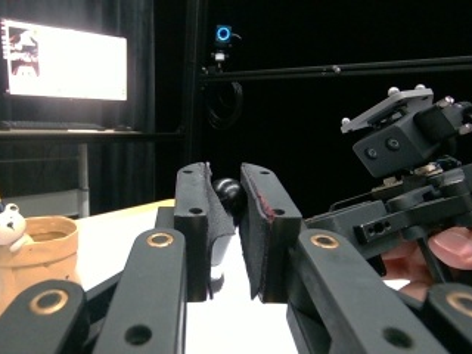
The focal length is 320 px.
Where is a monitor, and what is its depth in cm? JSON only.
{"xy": [64, 62], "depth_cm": 171.4}
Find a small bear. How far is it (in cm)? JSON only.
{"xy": [3, 229], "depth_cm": 24.2}
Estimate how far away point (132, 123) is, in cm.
224.2
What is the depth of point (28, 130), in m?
1.310
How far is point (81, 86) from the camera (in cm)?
179.4
